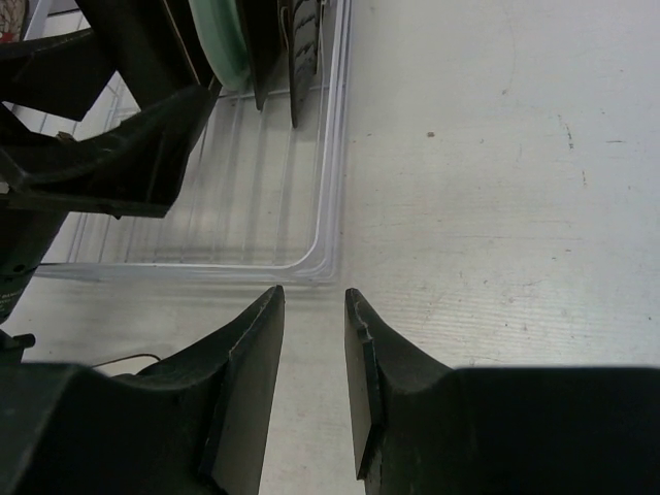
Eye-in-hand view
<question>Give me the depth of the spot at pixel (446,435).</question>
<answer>It's 4.4 centimetres away.</answer>
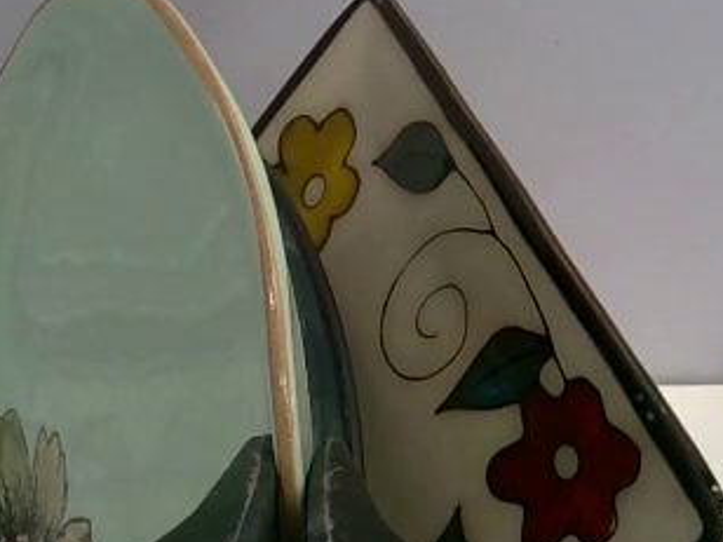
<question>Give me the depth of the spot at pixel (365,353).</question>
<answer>It's 26.3 centimetres away.</answer>
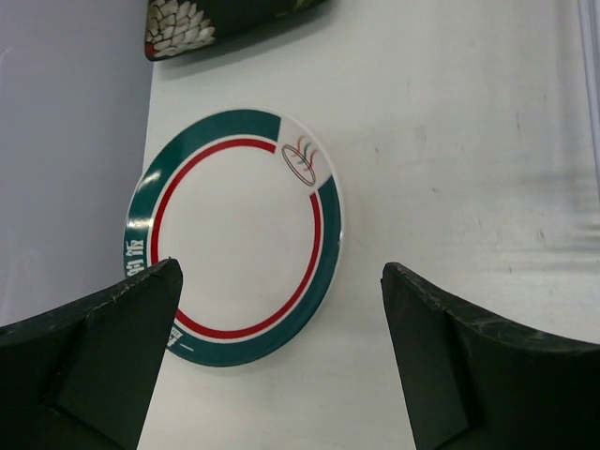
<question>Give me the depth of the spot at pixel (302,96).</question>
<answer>It's 29.5 centimetres away.</answer>
